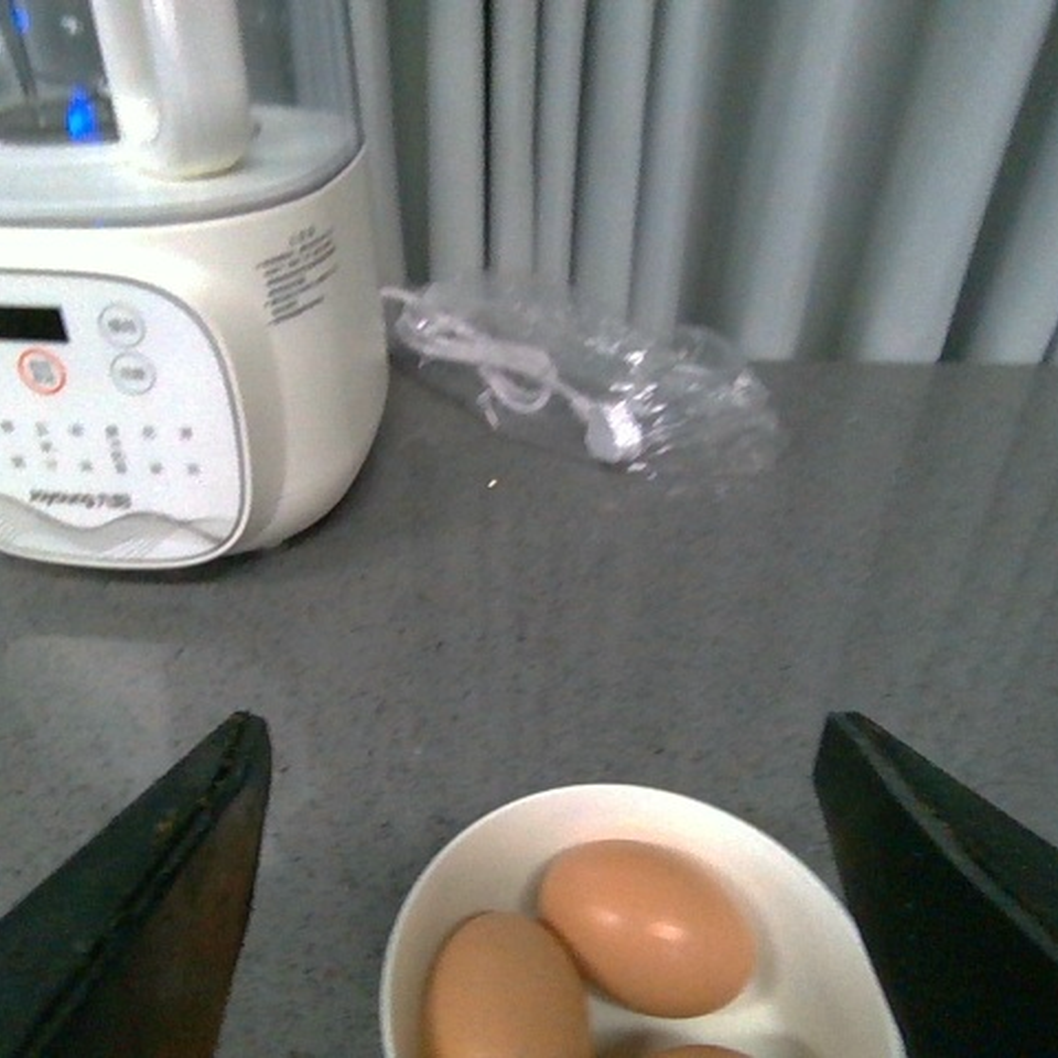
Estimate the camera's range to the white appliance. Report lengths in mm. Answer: Estimated at 320 mm.
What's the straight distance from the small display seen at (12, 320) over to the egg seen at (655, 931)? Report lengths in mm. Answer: Roughly 302 mm.
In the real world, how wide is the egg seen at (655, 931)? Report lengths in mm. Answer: Roughly 43 mm.
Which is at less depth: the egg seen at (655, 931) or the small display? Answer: The egg is in front.
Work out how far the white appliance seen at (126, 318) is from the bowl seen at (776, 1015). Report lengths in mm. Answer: Looks like 306 mm.
